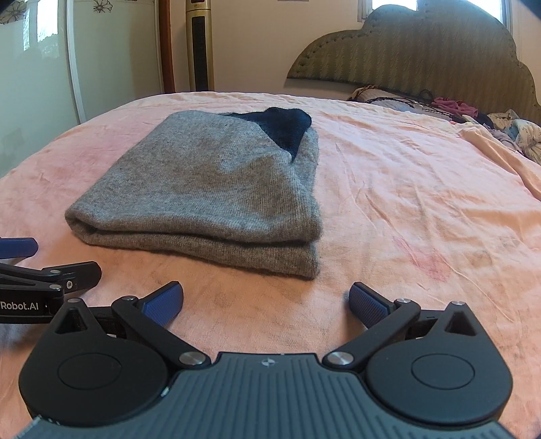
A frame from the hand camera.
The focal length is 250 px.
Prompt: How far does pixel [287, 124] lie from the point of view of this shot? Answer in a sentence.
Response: The distance from the camera to pixel [287, 124] is 27.0cm.

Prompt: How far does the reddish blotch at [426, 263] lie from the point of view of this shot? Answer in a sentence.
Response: The distance from the camera to the reddish blotch at [426, 263] is 15.4cm.

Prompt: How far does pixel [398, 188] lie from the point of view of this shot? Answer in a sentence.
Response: The distance from the camera to pixel [398, 188] is 23.5cm.

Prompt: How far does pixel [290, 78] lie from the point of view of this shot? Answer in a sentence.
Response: The distance from the camera to pixel [290, 78] is 122.4cm.

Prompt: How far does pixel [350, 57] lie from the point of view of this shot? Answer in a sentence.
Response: The distance from the camera to pixel [350, 57] is 106.8cm.

